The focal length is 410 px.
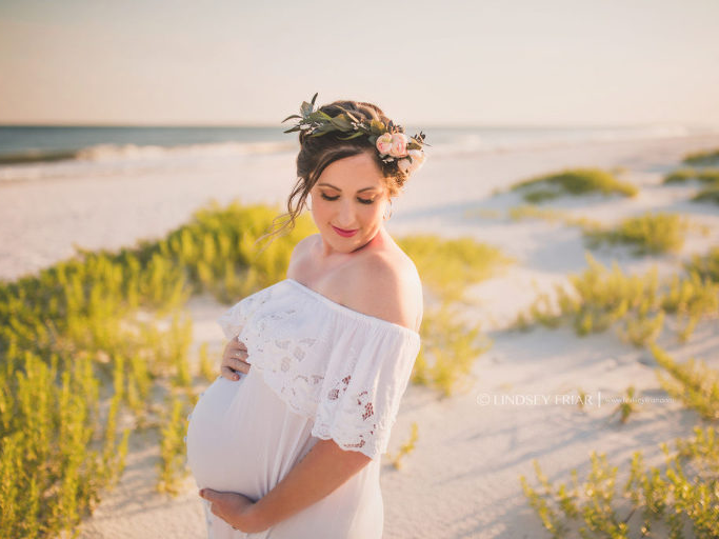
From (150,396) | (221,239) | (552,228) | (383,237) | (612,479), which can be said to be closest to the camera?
(383,237)

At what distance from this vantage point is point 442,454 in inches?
107

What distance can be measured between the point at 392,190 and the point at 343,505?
108cm

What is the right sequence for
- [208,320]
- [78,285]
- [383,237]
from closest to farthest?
[383,237] → [78,285] → [208,320]

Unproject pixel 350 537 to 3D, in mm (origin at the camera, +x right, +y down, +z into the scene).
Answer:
(-31, 912, 1409)

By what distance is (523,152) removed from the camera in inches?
1165

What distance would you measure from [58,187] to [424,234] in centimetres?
1251

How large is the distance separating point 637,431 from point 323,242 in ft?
8.87

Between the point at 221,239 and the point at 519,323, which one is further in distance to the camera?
the point at 221,239

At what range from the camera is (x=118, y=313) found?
3.70 meters

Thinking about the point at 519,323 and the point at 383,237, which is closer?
the point at 383,237

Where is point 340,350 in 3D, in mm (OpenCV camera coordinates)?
(-55, 239, 1228)

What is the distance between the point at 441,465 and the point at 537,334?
6.87ft

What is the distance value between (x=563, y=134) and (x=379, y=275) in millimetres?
71904

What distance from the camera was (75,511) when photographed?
2184 millimetres

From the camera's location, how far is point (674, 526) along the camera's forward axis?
1.90 metres

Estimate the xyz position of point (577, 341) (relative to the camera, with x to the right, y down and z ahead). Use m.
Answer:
(2.11, 0.70, 3.97)

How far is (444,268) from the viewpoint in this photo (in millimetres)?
5266

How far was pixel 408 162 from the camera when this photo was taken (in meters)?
1.31

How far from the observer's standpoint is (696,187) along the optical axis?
11510 millimetres

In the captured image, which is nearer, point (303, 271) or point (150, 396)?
point (303, 271)

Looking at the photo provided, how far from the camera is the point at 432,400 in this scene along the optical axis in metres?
3.19

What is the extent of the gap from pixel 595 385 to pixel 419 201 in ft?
30.6
